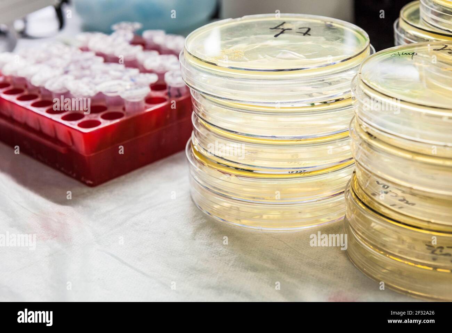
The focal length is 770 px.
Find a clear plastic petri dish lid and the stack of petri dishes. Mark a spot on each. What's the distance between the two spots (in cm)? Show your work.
Clear plastic petri dish lid: pixel (274, 59), depth ≈ 37.2 cm
Stack of petri dishes: pixel (272, 117), depth ≈ 36.7 cm
Gap in the image plane ≈ 2.8 cm
Depth gap = 37.2 - 36.7 = 0.5 cm
Total distance = sqrt(gap in the image plane^2 + depth gap^2) = sqrt(2.8^2 + 0.5^2) = 2.8 cm
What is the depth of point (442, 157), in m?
0.314
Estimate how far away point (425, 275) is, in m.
0.332
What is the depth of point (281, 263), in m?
0.359
